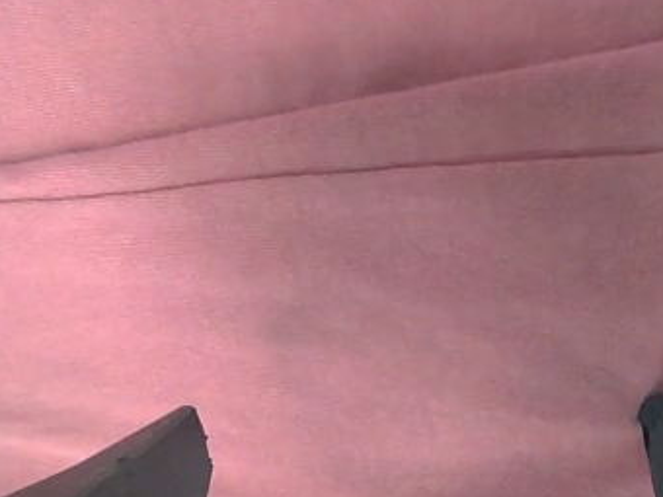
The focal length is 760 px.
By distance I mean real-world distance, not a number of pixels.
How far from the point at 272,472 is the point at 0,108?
0.335ft

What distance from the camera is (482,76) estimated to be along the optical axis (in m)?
0.130

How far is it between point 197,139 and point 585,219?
3.07 inches

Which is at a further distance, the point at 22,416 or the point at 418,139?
the point at 22,416

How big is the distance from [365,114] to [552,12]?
37 millimetres

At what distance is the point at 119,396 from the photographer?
198mm

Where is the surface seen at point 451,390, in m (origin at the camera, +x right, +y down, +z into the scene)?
(0.025, 0.029, 0.154)

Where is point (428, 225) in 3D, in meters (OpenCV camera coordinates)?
(0.018, -0.004, 0.143)

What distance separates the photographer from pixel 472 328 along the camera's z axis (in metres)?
0.147

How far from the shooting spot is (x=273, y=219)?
15.8cm

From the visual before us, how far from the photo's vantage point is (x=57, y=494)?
0.334 ft

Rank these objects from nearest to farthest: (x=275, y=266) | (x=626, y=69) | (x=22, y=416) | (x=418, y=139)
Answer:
(x=626, y=69) < (x=418, y=139) < (x=275, y=266) < (x=22, y=416)

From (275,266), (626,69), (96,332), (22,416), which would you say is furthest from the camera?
(22,416)

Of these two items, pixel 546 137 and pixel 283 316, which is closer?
pixel 546 137

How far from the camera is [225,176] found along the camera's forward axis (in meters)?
0.160

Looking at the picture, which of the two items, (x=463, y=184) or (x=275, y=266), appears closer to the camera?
(x=463, y=184)

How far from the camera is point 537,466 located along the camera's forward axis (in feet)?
0.498

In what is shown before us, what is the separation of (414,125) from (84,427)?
128 mm

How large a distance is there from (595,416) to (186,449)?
0.255 feet

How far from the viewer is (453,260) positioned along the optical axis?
14.3 centimetres

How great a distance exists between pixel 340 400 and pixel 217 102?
67 mm

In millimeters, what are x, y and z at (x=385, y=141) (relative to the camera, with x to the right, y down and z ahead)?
(10, -19, 142)

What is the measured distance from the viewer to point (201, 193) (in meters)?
0.164
